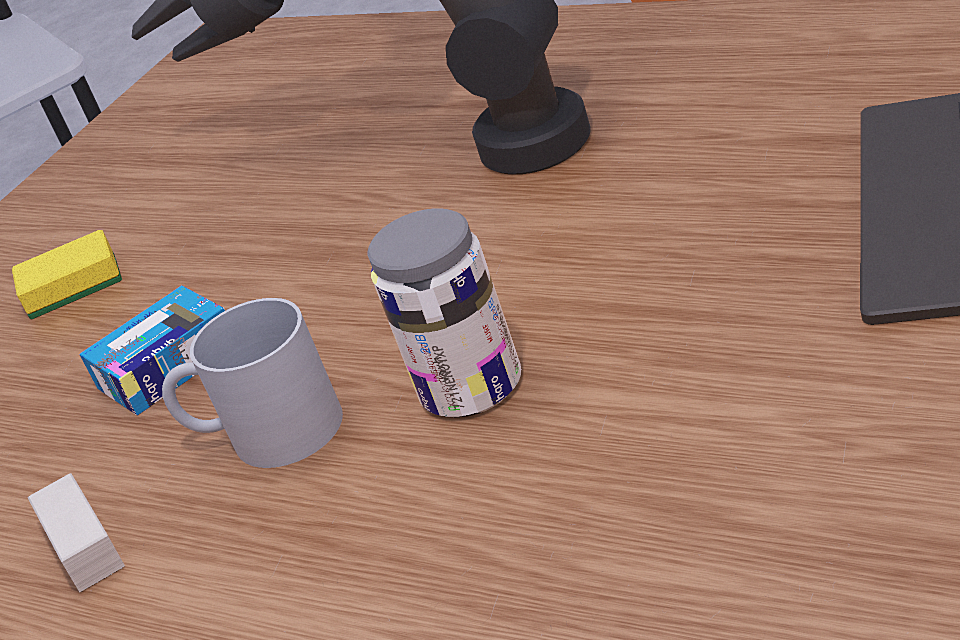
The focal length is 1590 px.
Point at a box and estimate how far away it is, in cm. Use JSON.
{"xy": [149, 349], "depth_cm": 133.5}
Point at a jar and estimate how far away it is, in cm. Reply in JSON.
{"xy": [444, 312], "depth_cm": 114.4}
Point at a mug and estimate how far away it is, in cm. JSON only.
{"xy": [263, 393], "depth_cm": 118.1}
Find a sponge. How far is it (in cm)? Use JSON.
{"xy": [66, 274], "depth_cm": 150.8}
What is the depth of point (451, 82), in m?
1.679
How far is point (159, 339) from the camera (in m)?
1.344
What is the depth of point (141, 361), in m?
1.323
